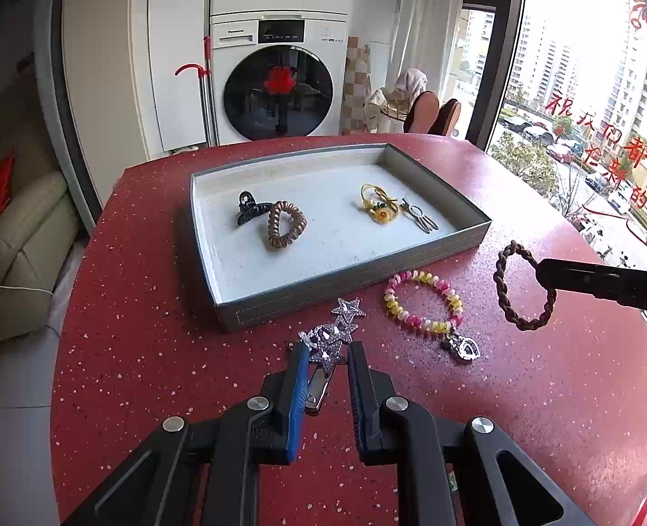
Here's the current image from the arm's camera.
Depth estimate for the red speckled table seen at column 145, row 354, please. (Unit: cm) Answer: 17.8 cm
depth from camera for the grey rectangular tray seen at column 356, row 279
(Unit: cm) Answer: 21.9 cm
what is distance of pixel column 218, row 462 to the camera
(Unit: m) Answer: 0.052 m
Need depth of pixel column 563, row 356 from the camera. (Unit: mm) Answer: 187 mm
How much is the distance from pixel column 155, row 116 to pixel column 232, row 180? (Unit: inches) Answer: 39.6 in
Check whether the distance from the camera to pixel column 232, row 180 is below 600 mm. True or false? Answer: true
